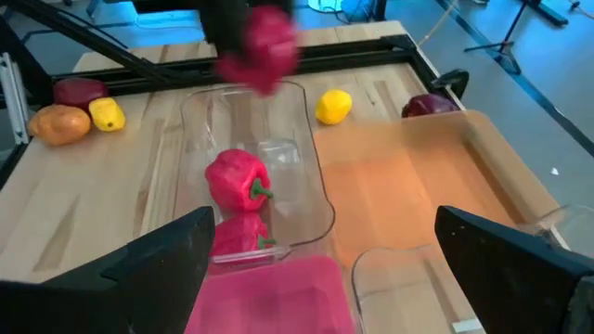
the spot at pixel <400, 107> range from camera: 54.7cm
nearer of the spot at pixel <176, 172> and the spot at pixel <207, 94>: the spot at pixel <176, 172>
measured depth of the spot at pixel <299, 177>: 45.2cm
camera proximity the spot at pixel <23, 71> vs the spot at pixel <123, 37>: the spot at pixel <23, 71>
